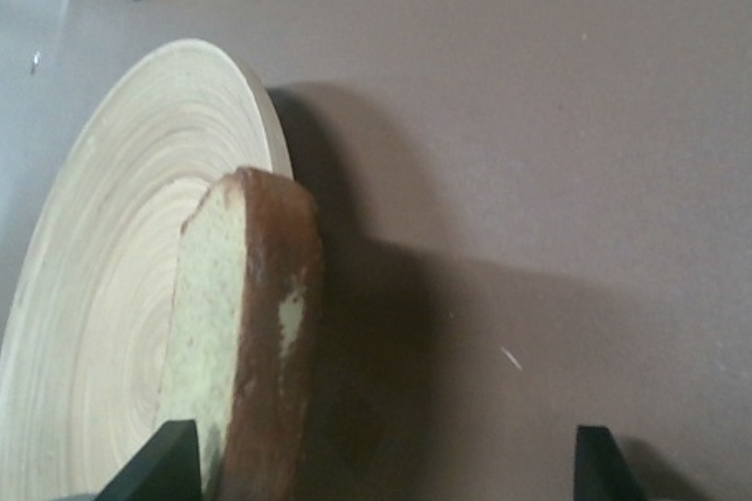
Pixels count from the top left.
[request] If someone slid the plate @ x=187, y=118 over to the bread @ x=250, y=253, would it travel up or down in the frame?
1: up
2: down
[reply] 2
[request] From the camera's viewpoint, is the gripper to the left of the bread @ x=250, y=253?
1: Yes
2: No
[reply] 2
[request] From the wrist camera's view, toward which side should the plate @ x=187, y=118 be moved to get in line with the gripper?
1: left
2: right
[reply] 2
